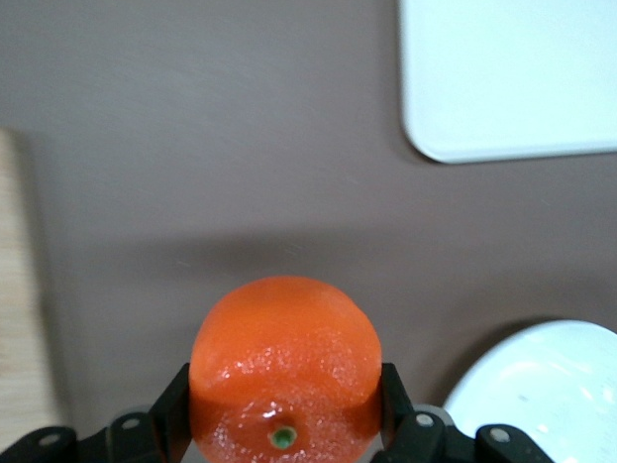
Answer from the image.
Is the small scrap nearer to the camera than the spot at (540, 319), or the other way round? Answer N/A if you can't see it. N/A
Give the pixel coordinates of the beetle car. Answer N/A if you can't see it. N/A
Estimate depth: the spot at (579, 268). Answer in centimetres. 34.4
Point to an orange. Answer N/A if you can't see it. (283, 358)
